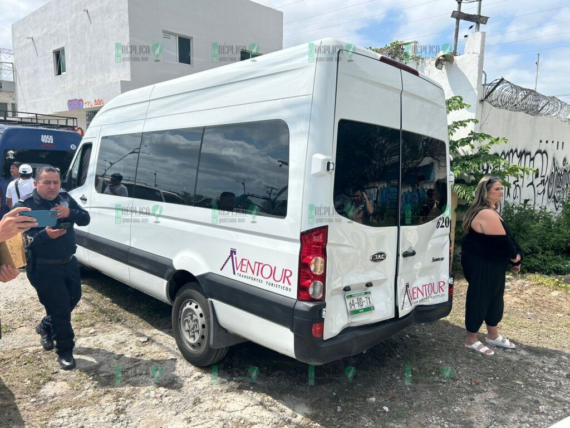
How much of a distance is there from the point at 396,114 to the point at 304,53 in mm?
913

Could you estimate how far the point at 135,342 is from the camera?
425 centimetres

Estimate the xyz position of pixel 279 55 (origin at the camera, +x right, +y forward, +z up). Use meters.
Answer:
(-0.04, 3.08, 1.19)

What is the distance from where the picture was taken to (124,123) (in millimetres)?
4789

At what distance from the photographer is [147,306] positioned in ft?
17.1

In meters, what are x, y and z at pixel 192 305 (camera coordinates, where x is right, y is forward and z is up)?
(-0.83, 3.71, -0.82)

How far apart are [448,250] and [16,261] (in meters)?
3.64

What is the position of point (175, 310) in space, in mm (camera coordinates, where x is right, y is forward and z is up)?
(-1044, 3891, -912)

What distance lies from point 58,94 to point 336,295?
17.8 meters

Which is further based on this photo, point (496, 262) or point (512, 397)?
point (496, 262)

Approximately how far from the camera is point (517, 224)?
7.49 m

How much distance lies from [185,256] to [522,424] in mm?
3008

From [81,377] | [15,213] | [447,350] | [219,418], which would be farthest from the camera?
[447,350]

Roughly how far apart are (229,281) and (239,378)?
3.13ft

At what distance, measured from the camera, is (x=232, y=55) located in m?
17.1

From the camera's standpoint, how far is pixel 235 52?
55.8 feet

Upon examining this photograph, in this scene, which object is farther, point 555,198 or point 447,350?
point 555,198

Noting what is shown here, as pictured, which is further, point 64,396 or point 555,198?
point 555,198

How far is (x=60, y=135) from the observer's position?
8914mm

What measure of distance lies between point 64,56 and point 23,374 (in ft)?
55.5

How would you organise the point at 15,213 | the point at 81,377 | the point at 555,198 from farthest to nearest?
the point at 555,198
the point at 81,377
the point at 15,213

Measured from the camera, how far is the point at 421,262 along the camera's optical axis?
362 cm

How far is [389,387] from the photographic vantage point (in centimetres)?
353
